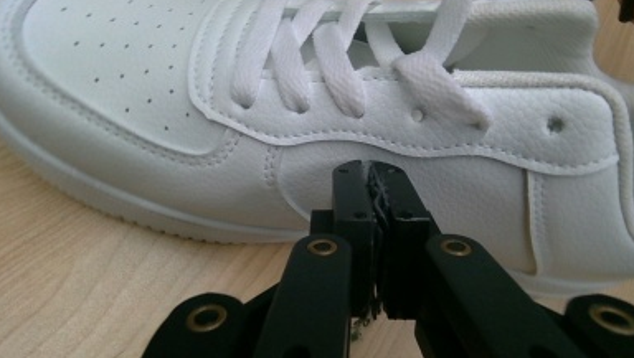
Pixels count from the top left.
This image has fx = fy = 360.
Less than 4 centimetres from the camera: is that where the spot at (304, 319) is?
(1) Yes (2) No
(2)
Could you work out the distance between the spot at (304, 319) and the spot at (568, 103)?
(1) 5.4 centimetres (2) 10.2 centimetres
(2)
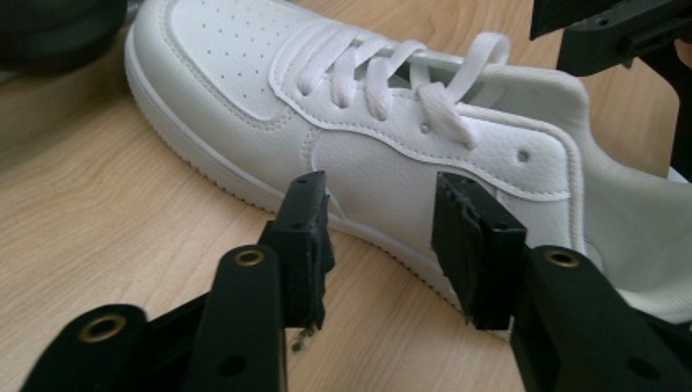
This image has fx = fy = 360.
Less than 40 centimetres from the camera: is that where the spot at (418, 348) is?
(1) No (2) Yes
(2)
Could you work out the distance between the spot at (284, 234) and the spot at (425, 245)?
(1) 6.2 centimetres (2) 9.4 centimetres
(2)
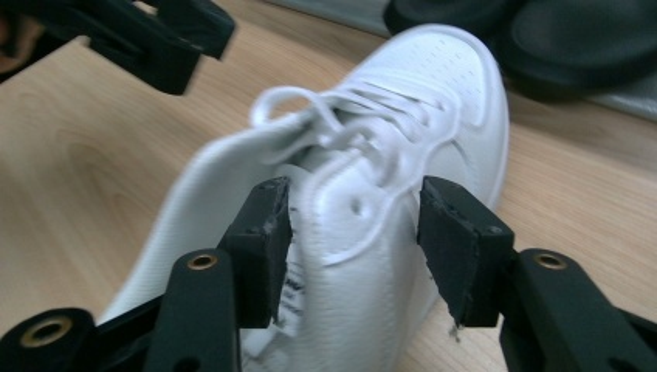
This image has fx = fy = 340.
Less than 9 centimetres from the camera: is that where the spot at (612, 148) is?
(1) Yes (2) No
(2)
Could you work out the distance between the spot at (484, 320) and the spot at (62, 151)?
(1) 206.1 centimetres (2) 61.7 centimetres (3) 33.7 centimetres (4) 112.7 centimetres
(3)
